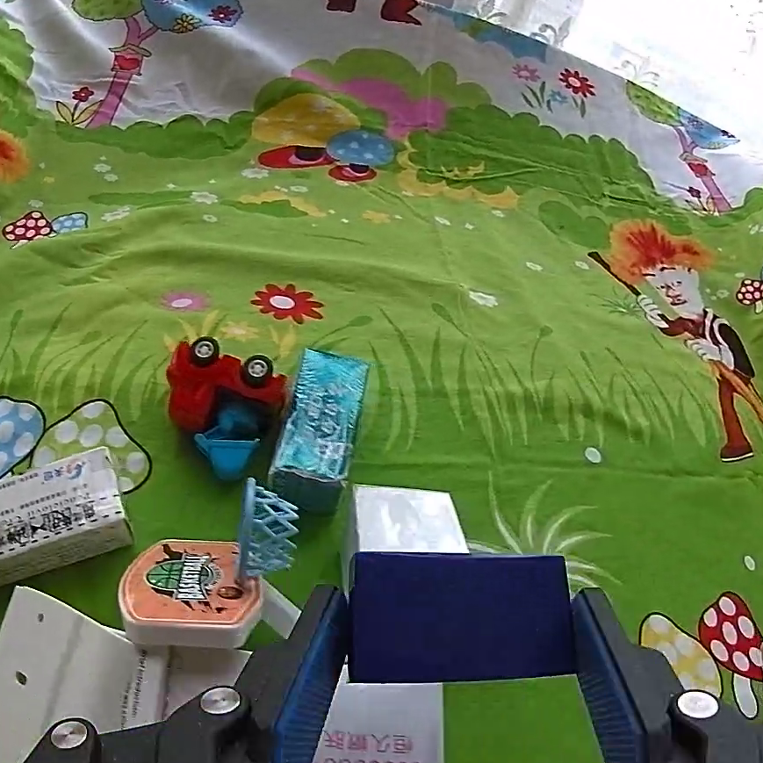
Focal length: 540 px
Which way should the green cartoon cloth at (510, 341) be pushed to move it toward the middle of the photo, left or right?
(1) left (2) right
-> 1
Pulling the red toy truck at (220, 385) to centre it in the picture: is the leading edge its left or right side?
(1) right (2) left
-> 1
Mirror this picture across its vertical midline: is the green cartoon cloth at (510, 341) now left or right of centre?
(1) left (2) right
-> 1
